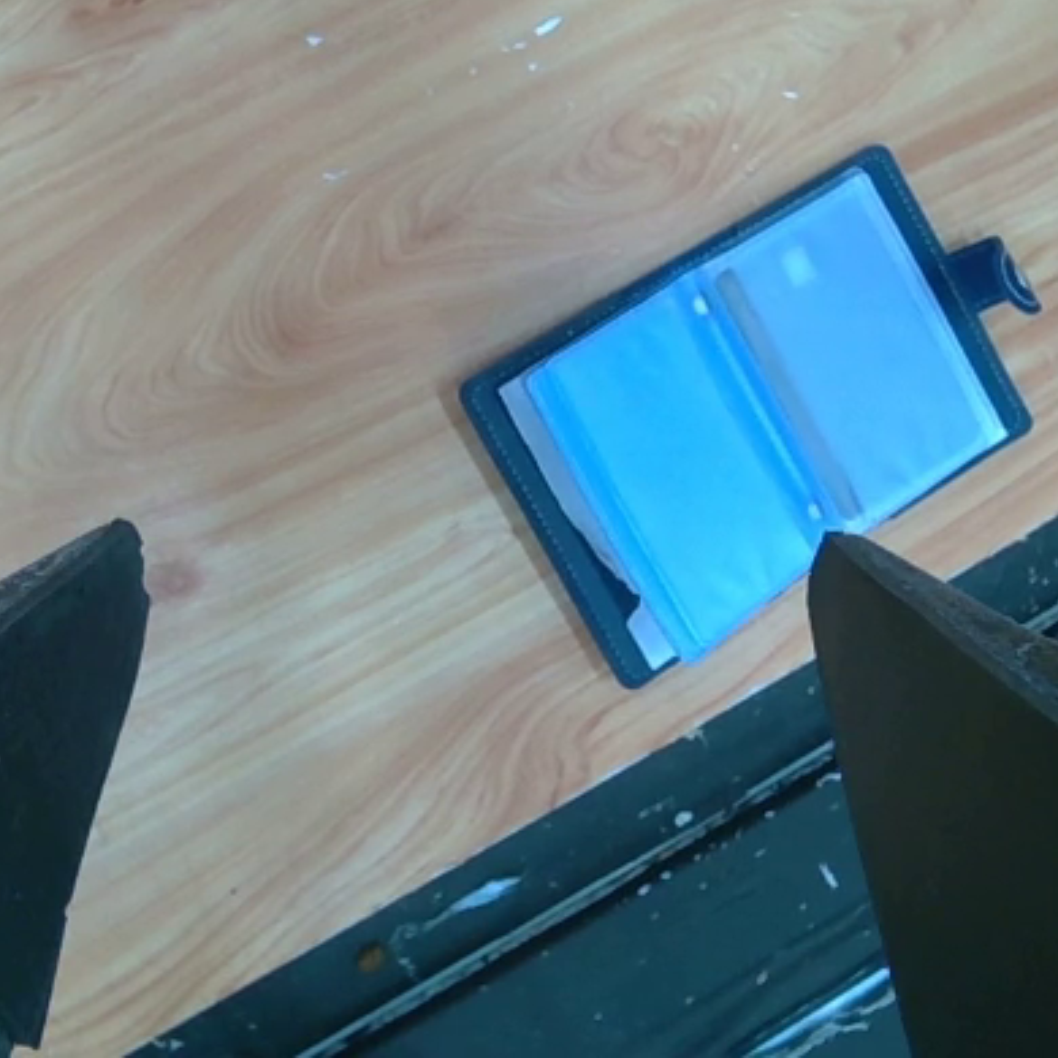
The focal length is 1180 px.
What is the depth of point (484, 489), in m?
0.35
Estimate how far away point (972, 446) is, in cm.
36.3
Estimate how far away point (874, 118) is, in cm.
36.9
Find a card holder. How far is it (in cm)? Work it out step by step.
Pixel: (774, 392)
Endpoints: (541, 541), (1013, 269)
Size in pixels = sqrt((1013 - 541)**2 + (541 - 269)**2) = 545 px
Real size ~ 16.9 cm
Depth = focal length * real size / size in pixels = 1180 * 16.9 / 545 = 36.6 cm
